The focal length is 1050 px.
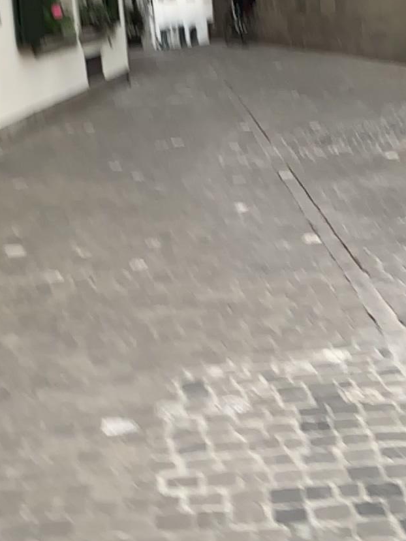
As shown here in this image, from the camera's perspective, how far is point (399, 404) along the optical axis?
361 cm

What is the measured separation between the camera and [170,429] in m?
3.54

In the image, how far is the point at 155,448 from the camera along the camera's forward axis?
3405 millimetres

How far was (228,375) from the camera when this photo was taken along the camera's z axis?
13.0ft

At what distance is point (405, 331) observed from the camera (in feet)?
14.0
